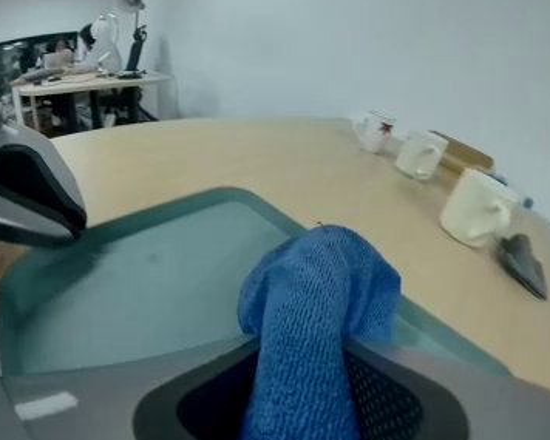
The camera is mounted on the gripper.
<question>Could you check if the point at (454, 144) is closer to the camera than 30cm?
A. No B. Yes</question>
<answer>A</answer>
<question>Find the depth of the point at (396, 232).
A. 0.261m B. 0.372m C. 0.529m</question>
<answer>A</answer>
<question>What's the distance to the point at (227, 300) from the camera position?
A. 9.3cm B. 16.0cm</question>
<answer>B</answer>
